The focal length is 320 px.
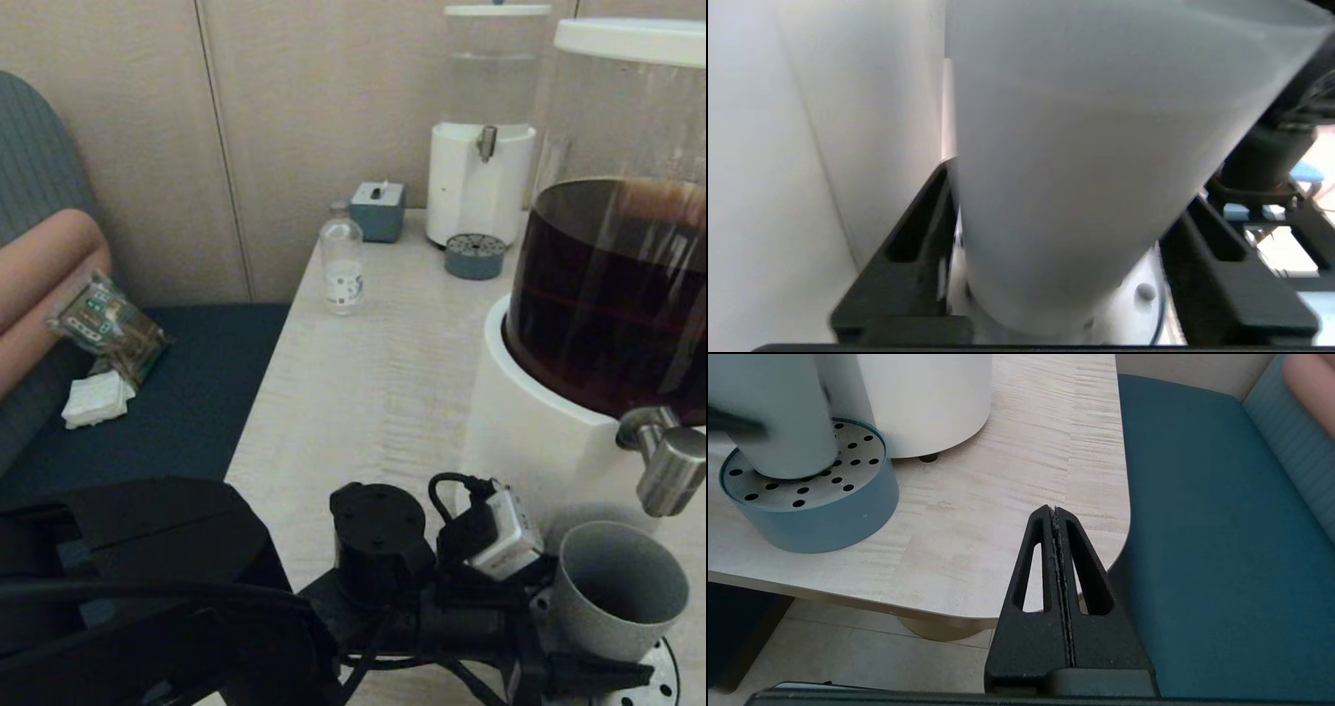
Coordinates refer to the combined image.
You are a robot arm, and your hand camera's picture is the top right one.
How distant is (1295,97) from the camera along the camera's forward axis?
10.95 inches

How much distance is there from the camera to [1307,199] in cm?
37.6

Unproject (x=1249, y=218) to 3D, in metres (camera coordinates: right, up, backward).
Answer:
(0.254, -0.043, -0.352)

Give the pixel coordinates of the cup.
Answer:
[1079, 171]

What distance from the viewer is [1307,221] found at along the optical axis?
0.352 metres

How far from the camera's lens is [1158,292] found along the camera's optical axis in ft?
0.467

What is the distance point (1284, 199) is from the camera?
1.178 ft

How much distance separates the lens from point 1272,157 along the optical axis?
32.3 centimetres

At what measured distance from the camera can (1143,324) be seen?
0.436ft

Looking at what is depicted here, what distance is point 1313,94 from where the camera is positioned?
0.273m

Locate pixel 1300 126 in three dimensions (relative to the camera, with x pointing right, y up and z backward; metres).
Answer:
(0.268, 0.052, -0.302)
